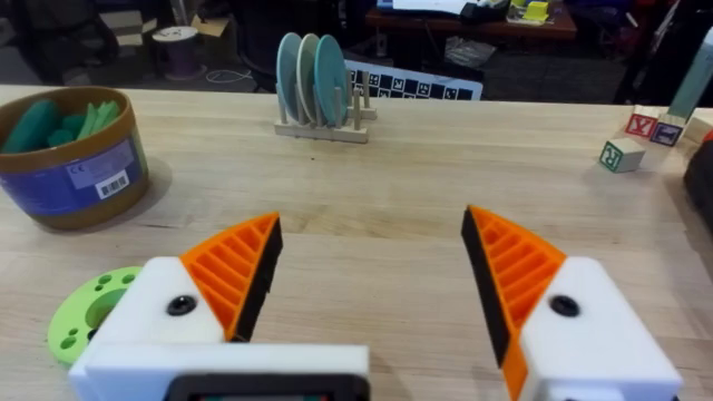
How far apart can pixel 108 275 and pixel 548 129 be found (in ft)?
1.796

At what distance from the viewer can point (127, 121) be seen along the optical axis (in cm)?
39.8

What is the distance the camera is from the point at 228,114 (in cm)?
60.5

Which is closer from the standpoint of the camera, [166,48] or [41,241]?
[41,241]

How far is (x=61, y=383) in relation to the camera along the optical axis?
11.39 inches

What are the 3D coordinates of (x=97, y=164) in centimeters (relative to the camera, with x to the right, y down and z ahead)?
(-24.7, -2.8, 38.1)

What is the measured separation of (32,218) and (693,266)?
2.060ft

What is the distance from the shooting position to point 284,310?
33.8 cm

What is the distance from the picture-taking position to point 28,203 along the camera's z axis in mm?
373

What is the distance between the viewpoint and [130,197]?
43.2 cm

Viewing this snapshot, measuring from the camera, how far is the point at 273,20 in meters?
1.708

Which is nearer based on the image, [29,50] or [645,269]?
[645,269]

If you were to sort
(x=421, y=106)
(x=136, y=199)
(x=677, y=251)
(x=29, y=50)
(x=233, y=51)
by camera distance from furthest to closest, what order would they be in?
1. (x=233, y=51)
2. (x=29, y=50)
3. (x=421, y=106)
4. (x=136, y=199)
5. (x=677, y=251)

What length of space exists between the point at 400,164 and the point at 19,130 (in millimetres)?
401

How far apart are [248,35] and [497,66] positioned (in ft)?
6.431

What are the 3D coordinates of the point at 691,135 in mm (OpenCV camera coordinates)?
(436, -79, 538)

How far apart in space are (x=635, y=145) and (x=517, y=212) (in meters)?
0.184

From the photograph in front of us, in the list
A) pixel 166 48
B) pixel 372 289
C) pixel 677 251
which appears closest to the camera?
pixel 372 289

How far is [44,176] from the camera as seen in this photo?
355 mm

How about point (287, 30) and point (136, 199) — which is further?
point (287, 30)

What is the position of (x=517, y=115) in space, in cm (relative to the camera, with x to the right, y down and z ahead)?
(22.9, -11.7, 59.9)

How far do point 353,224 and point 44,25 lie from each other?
66.56 inches

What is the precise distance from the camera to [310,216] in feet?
1.401
